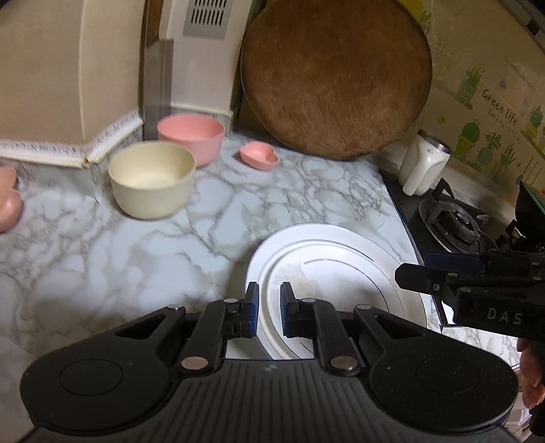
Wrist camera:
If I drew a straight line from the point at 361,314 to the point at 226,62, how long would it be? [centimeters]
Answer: 46.5 centimeters or so.
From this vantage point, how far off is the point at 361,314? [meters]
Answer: About 0.088 meters from the camera.
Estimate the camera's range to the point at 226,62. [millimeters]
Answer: Somewhere near 391 millimeters.
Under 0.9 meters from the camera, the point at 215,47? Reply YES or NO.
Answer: YES
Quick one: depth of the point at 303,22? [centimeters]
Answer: Its depth is about 32.2 centimeters.
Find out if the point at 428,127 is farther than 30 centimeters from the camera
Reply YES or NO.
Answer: YES
